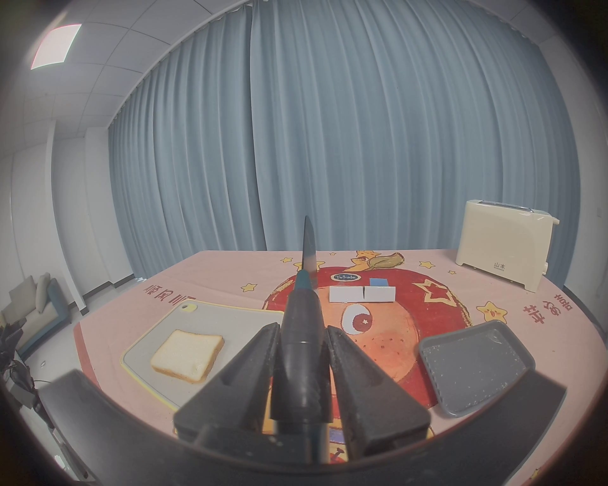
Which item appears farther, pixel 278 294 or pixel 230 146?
pixel 230 146

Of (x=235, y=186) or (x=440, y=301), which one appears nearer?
(x=440, y=301)

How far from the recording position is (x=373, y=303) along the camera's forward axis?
261mm

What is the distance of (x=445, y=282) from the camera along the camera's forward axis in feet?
0.890

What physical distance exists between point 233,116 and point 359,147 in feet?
2.801

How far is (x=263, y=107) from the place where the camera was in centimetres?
84.2

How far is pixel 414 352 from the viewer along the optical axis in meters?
0.157

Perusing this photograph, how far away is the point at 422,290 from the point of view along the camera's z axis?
26.6cm

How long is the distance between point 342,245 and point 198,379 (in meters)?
0.955

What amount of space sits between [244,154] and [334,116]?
597 mm

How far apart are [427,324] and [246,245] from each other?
116.3 centimetres

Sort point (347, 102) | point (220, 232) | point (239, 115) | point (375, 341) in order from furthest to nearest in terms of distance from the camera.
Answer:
point (220, 232)
point (239, 115)
point (347, 102)
point (375, 341)

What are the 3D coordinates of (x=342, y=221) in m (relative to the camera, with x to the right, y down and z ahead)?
(0.231, -0.126, 0.964)

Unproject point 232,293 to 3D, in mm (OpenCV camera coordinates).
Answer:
(-157, 112, 339)

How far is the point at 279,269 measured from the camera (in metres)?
0.433

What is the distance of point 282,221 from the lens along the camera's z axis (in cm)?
107.5

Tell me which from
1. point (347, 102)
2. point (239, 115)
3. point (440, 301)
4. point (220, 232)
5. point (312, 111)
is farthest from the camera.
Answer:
point (220, 232)

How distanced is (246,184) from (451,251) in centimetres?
109.9

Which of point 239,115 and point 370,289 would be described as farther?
point 239,115

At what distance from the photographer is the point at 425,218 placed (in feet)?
2.678

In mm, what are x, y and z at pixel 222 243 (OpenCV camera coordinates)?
(-664, 1, 1267)

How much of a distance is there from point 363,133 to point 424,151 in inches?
14.06

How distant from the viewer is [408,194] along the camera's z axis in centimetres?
81.6
